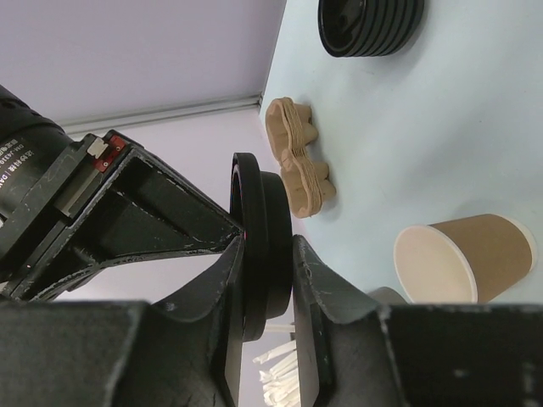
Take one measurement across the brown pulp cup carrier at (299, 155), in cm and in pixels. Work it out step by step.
Real size ≈ 20.3 cm
Edges: (281, 98), (317, 213)
Apparent size = √((317 − 281)² + (213 − 98)²) = 121 px
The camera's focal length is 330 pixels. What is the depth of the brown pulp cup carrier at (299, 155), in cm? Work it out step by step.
Distance = focal length × real size / apparent size = 330 × 20.3 / 121 = 55.4 cm
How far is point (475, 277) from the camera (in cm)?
24.3
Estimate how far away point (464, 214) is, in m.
0.34
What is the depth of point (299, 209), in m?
0.62
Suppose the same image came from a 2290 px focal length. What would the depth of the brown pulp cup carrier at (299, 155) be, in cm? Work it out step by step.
Distance = focal length × real size / apparent size = 2290 × 20.3 / 121 = 384.2 cm
